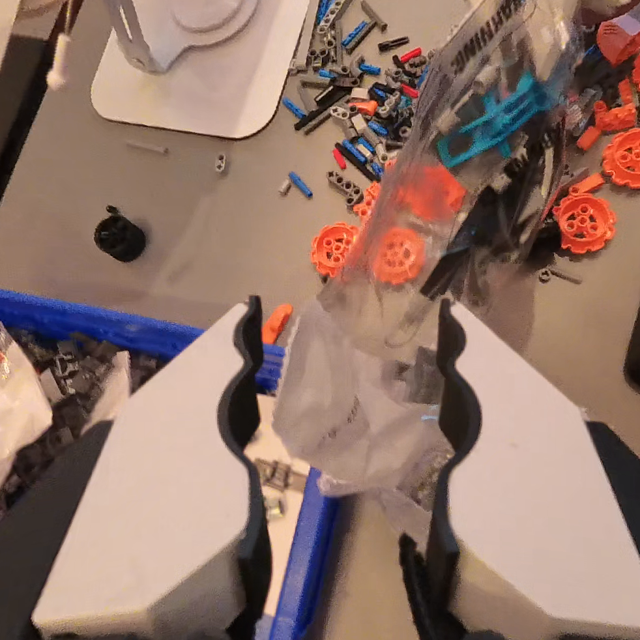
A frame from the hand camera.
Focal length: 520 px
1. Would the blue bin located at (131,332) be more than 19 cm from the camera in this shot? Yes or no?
Yes.
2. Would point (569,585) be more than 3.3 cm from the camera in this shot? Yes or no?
Yes.
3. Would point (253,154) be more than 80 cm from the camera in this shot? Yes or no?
No.
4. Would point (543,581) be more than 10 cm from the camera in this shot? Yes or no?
No.
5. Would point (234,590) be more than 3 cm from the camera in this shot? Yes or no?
Yes.
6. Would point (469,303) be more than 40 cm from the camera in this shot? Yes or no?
No.
